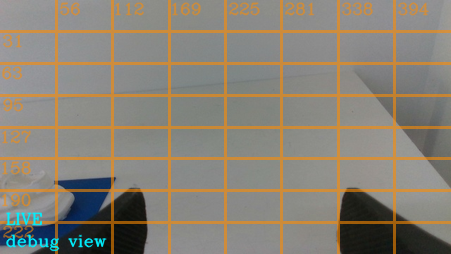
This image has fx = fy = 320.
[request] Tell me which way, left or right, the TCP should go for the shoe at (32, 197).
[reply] Left.
